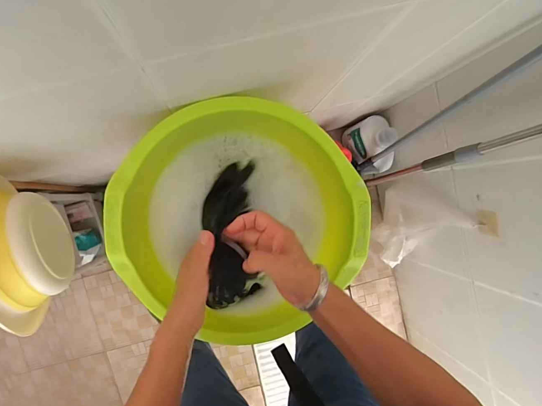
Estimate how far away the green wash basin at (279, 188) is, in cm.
58.4
